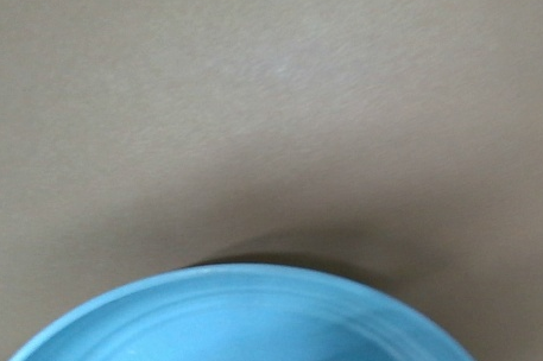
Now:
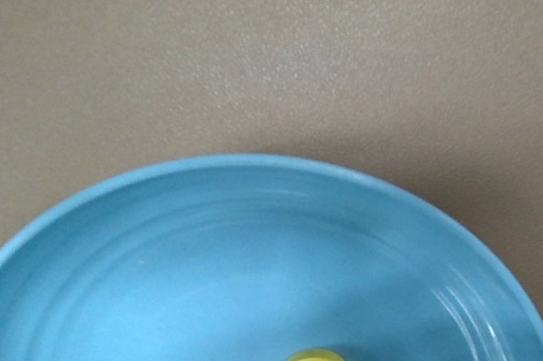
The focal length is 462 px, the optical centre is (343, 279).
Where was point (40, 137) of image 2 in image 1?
[34, 252]
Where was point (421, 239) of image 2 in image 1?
[379, 314]
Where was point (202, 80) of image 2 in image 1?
[174, 191]
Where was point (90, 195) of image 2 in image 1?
[84, 310]
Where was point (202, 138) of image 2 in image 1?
[179, 240]
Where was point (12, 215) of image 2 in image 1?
[12, 321]
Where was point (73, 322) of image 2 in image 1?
out of view
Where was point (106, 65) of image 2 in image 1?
[88, 187]
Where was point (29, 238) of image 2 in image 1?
[31, 351]
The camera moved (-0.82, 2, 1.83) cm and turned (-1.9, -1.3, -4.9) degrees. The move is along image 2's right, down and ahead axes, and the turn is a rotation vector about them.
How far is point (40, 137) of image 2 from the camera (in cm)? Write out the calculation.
Match in image 1: (34, 252)
Lens distortion: small
Without the rotation = (34, 252) rotated by (1.9, 1.3, 4.9) degrees = (52, 212)
Shift in y = 212 − 137 = 75 px
Pixels from centre = 212 − 279 = -67 px
Depth = (focal length × move down − pixels from centre × move ahead) ÷ shift = (462 × 2 − (-67) × 1.83) ÷ 75 = (924 − (-122.61)) ÷ 75 = 1046.61 ÷ 75 = 14.0 cm
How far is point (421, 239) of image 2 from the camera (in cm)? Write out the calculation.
Match in image 1: (379, 314)
Lens distortion: small
Without the rotation = (379, 314) rotated by (1.9, 1.3, 4.9) degrees = (387, 302)
Shift in y = 302 − 239 = 63 px
Pixels from centre = 302 − 279 = 23 px
Depth = (focal length × move down − pixels from centre × move ahead) ÷ shift = (462 × 2 − 23 × 1.83) ÷ 63 = (924 − 42.09) ÷ 63 = 881.91 ÷ 63 = 14.0 cm
